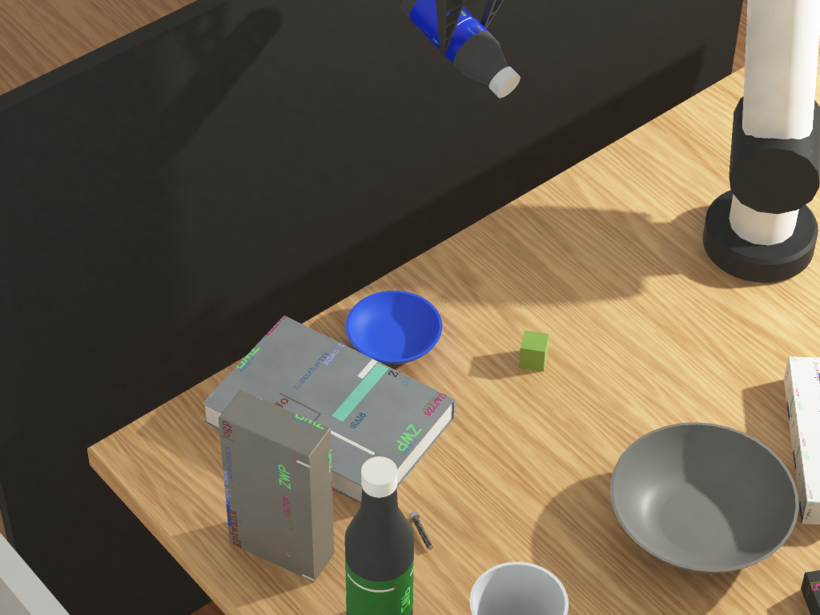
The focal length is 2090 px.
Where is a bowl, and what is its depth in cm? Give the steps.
Location: (394, 327)
Edge pixels: (346, 327), (441, 327)
Span in pixels = 441 − 346 = 95 px
Physical span ≈ 9.7 cm
Depth = focal length × physical span / span in pixels = 2090 × 9.7 / 95 = 213.4 cm
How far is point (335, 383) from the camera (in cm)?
207.0
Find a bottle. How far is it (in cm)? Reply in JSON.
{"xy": [467, 46], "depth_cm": 207.5}
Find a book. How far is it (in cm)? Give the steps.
Location: (340, 400)
Edge pixels: (239, 363), (421, 458)
Span in pixels = √((421 − 239)² + (458 − 363)²) = 205 px
Physical span ≈ 20.8 cm
Depth = focal length × physical span / span in pixels = 2090 × 20.8 / 205 = 212.1 cm
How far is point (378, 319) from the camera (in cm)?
216.2
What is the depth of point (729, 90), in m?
2.418
